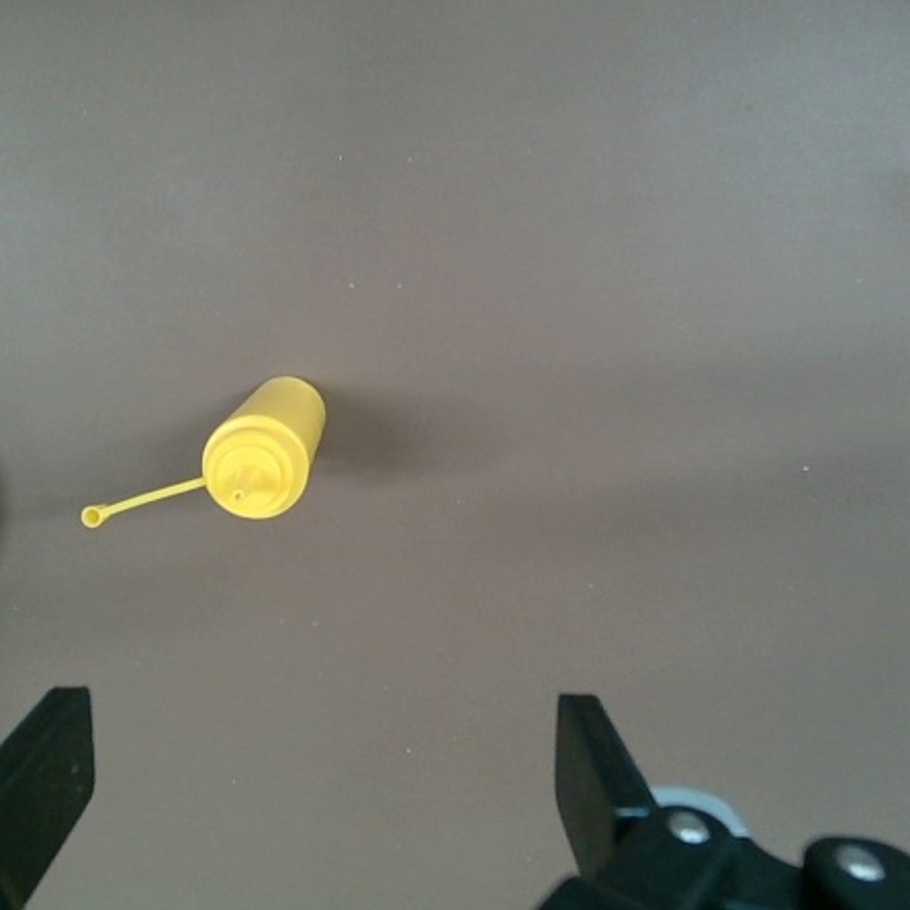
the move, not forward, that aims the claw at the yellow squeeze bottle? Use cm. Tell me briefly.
The move is 4.1 cm to the left and 2.3 cm up.
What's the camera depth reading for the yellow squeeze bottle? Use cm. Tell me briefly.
I'd estimate 34.1 cm.
